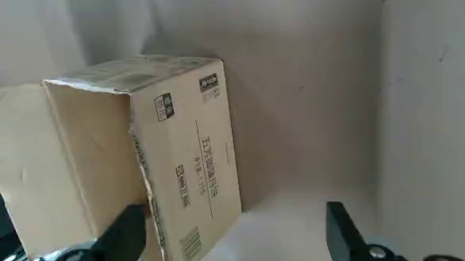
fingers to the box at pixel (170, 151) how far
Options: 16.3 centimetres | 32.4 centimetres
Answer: 32.4 centimetres
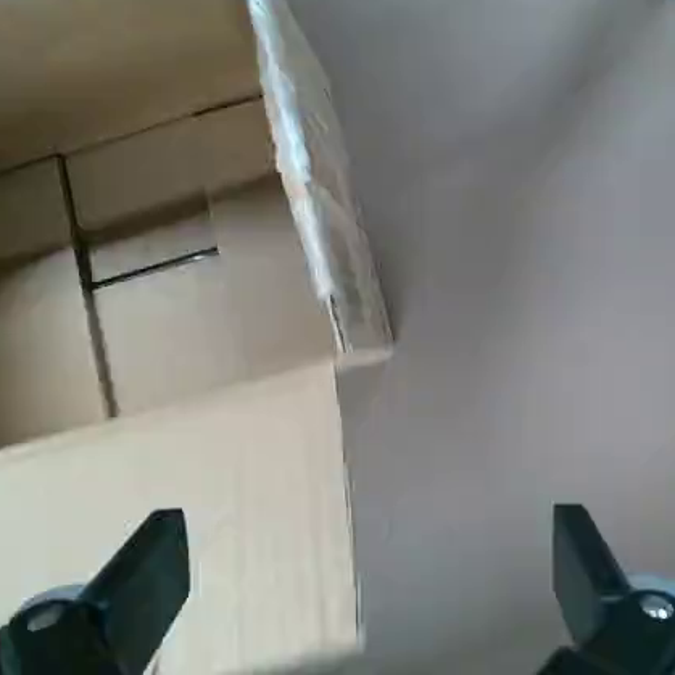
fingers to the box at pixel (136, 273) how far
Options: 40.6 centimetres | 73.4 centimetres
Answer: 40.6 centimetres
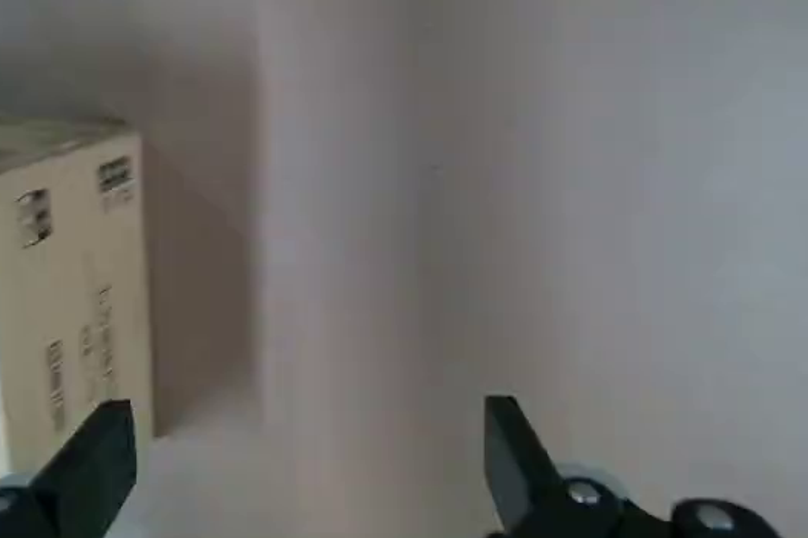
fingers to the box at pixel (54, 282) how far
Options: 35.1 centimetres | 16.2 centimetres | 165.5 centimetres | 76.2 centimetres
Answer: 35.1 centimetres
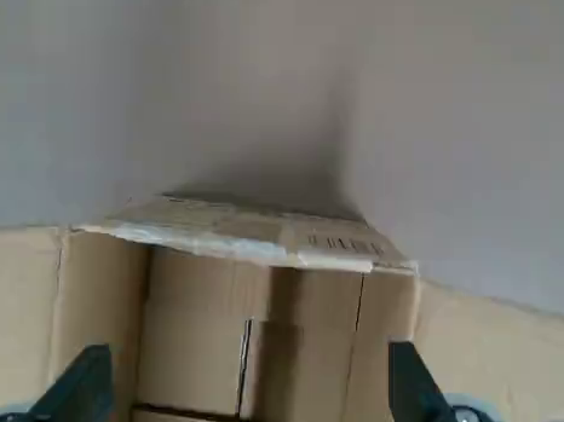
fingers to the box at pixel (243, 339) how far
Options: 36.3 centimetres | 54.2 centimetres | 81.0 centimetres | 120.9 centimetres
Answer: 36.3 centimetres
